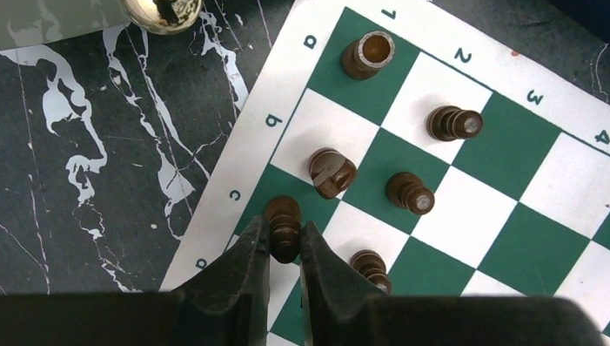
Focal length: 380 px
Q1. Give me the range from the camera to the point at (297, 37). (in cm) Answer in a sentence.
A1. In this image, the depth of the point at (297, 37) is roughly 16.2 centimeters.

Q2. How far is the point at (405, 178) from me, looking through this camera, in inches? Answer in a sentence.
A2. The point at (405, 178) is at a depth of 6.4 inches.

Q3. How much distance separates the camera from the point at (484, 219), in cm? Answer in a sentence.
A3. The point at (484, 219) sits 17.6 centimeters from the camera.

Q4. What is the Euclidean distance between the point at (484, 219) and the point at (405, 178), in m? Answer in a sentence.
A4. The direct distance between the point at (484, 219) and the point at (405, 178) works out to 0.046 meters.

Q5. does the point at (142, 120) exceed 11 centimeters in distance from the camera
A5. Yes

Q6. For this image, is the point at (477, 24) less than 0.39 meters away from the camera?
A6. Yes

